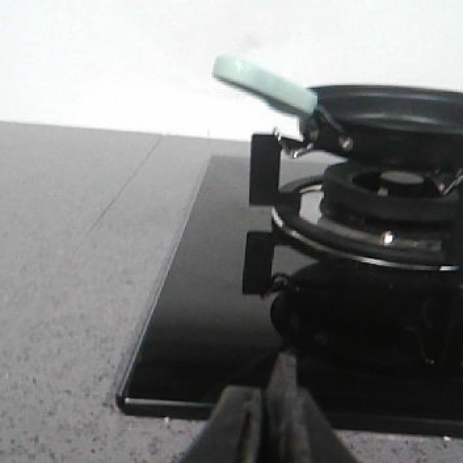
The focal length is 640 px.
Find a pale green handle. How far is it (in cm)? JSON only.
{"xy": [261, 79], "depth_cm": 31.5}
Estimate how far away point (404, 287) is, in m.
0.362
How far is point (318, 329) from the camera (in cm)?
31.1
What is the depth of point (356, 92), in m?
0.483
